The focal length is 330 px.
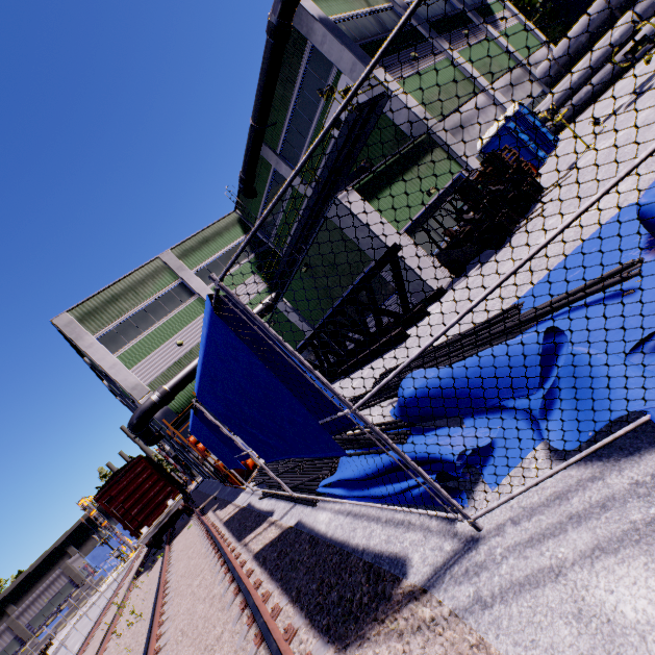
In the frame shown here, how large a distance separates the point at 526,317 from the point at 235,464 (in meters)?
8.19

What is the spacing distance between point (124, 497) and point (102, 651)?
938 centimetres

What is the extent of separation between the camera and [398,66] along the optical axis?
17674mm

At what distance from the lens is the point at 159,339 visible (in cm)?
2328

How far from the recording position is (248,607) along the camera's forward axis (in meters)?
5.00

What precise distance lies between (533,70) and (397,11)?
39.1 feet

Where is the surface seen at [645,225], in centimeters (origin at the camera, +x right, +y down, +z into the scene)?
(356, -114, 372)

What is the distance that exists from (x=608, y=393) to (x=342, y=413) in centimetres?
211

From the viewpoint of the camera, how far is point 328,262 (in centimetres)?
1461

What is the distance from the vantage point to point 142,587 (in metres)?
15.6

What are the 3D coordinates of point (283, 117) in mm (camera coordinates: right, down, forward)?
(-2734, -13085, 20746)

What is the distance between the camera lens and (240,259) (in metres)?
28.2

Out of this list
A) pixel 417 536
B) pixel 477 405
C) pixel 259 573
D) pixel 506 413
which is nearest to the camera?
pixel 417 536

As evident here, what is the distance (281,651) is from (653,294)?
516 centimetres

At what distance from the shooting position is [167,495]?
20.0 meters

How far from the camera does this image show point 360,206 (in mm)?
12118

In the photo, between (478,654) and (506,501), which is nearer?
(478,654)

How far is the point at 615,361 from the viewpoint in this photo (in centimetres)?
273

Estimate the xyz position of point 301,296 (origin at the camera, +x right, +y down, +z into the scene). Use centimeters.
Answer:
(-138, -165, 1755)

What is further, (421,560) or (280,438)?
(280,438)

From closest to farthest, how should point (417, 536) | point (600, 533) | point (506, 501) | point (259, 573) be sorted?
point (600, 533) → point (506, 501) → point (417, 536) → point (259, 573)

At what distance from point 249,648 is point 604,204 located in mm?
9012

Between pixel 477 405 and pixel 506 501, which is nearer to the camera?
pixel 506 501
